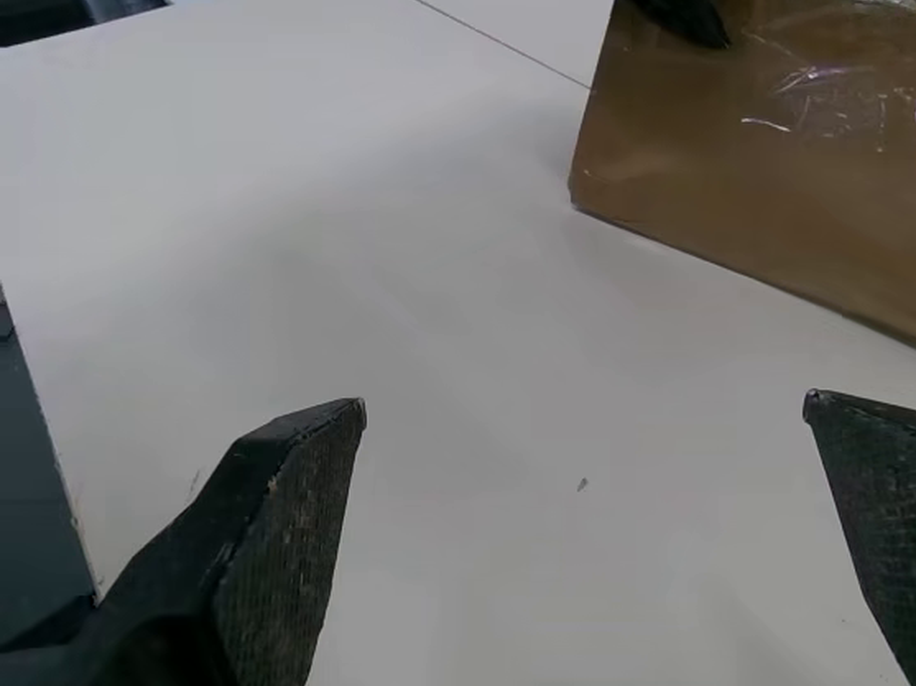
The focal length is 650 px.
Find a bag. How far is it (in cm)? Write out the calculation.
Location: (852, 157)
Endpoints: (785, 289), (857, 0)
Size in the image = √((857 − 785)² + (289 − 0)²) = 298 px
Physical size ≈ 12.1 cm
Depth = focal length × physical size / size in the image = 650 × 12.1 / 298 = 26.4 cm
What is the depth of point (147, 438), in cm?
26.5
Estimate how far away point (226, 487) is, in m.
0.070
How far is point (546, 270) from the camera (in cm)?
32.6
